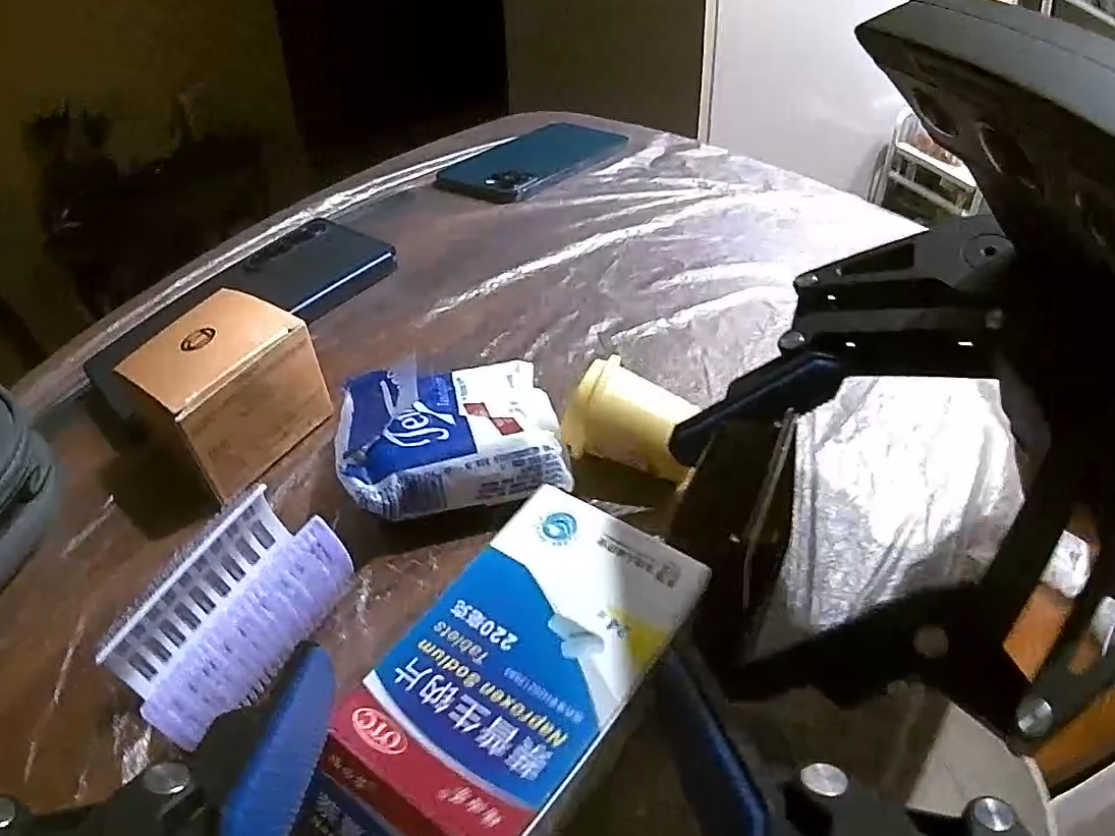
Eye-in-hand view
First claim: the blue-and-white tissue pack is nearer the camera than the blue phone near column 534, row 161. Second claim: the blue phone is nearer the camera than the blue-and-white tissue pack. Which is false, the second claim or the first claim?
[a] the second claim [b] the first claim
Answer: [a]
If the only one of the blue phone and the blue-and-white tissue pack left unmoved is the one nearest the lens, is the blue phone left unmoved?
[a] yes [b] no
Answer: [b]
